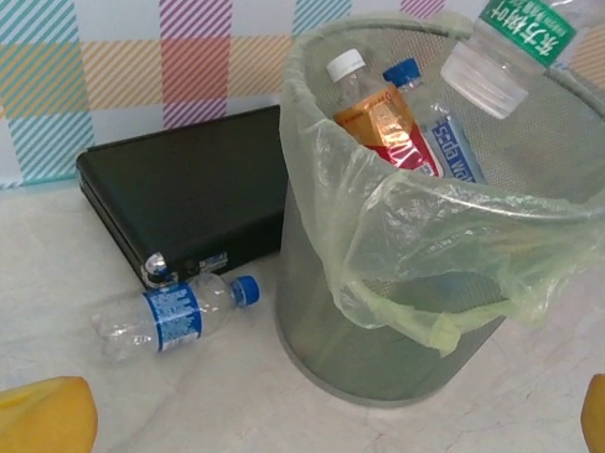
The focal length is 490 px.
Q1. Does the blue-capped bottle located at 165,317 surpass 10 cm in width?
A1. no

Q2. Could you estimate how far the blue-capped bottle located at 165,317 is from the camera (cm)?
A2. 43.3 cm

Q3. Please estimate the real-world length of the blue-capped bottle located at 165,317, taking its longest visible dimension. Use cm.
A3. 15.2 cm

